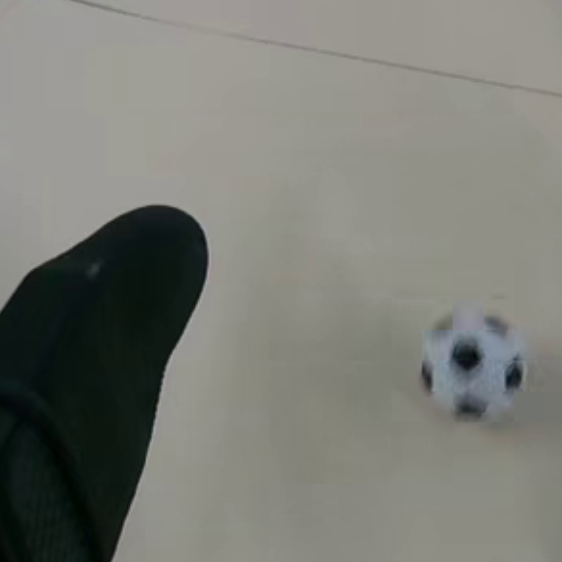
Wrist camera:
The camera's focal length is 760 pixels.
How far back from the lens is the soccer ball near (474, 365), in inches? 6.8 inches
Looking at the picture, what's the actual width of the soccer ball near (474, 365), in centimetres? 2.4 centimetres
